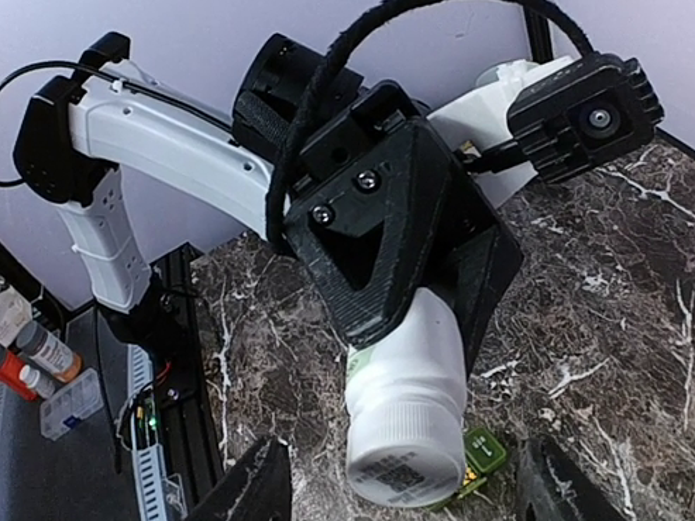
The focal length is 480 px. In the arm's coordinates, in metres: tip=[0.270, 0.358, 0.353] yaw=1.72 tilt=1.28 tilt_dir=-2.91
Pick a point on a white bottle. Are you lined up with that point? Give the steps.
White bottle: pixel (406, 382)
Where the gripper would land if lowered straight down: (402, 460)
Gap right in the picture ~ 0.002 m
Gap up in the picture ~ 0.016 m
Picture right, in the arm's axes = (cos(yaw), sin(yaw)) = (cos(1.72), sin(1.72)) = (-0.149, 0.989)
Picture up, in the arm's axes = (-sin(yaw), cos(yaw)) = (-0.989, -0.149)
Move = gap right * picture right + gap up * picture up = 0.002 * (-0.149, 0.989) + 0.016 * (-0.989, -0.149) = (-0.016, 0.000) m
Target = tip + move = (0.270, 0.358) + (-0.016, 0.000) = (0.254, 0.358) m
Length of the move = sqrt((-0.016)**2 + 0.000**2) = 0.016 m
Lined up (within 0.02 m)? 0.016 < 0.02, so yes
